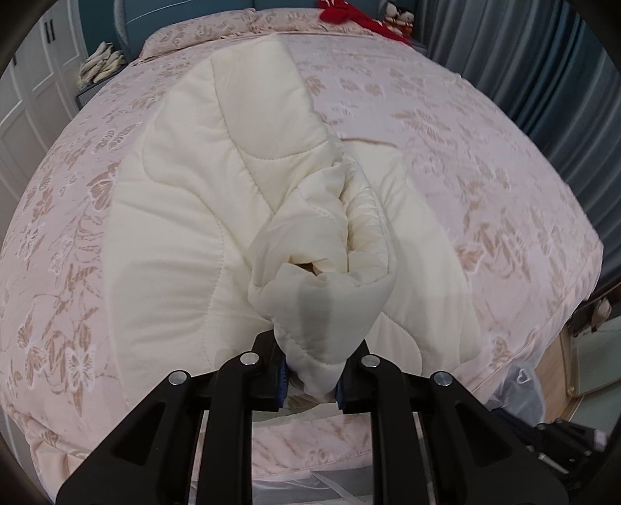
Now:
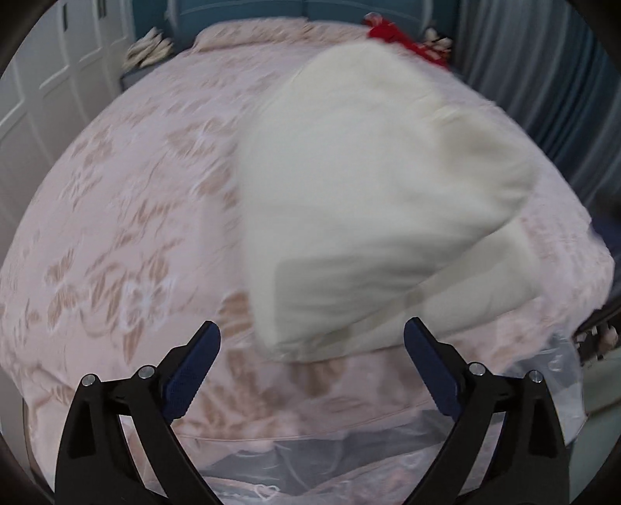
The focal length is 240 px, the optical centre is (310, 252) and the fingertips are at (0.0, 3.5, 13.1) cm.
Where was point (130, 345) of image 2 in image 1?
[78, 402]
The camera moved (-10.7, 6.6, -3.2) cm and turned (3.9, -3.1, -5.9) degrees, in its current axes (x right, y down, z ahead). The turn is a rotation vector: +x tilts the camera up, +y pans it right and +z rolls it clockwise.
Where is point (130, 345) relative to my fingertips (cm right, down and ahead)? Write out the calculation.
Same point in image 1: (78, 402)
Lens distortion: too large to triangulate
Estimated depth ~ 16.3 cm
Right of the camera ~ -16.7 cm
Down from the camera ~ 8.7 cm
Offset = (right, down, depth) - fingertips = (-16.7, 8.7, 16.3) - (0.0, 3.5, 13.1) = (-16.7, 5.2, 3.2) cm
Would closing now pinch that exact spot? no
